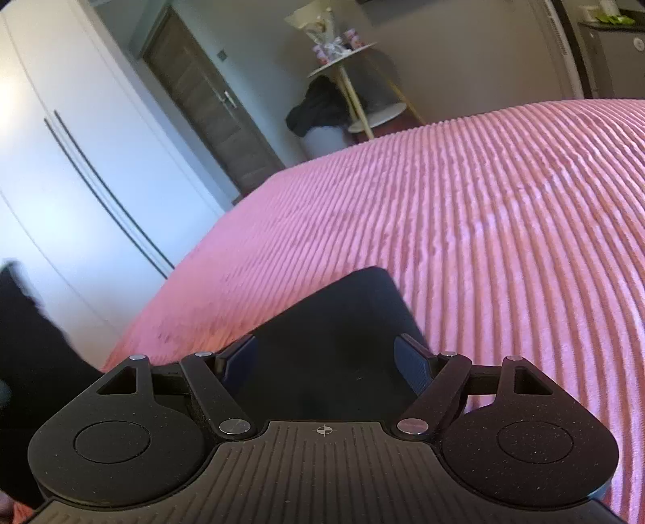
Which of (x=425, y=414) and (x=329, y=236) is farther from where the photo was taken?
(x=329, y=236)

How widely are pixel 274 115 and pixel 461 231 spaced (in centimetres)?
249.7

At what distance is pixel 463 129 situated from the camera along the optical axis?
0.39 m

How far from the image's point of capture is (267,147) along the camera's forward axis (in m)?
2.61

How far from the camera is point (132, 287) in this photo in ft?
3.97

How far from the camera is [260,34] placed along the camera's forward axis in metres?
1.70

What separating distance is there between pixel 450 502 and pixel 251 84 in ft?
9.01

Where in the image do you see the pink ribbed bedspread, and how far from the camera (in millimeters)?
[484, 210], 253 millimeters

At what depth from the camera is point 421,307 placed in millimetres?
219

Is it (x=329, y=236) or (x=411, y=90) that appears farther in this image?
(x=411, y=90)

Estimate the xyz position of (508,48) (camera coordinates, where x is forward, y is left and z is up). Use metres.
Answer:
(1.028, -0.948, 1.159)

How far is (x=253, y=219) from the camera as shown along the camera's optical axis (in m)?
0.59

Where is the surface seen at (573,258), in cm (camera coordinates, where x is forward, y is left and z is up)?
(16.4, -17.9, 0.9)

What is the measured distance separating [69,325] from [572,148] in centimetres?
166.1

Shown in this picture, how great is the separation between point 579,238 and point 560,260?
0.097 feet

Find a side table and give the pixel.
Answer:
(346, 81)

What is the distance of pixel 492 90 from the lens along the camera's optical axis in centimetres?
126.0

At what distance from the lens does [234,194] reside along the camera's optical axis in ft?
10.23

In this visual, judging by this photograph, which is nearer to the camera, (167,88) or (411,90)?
(411,90)
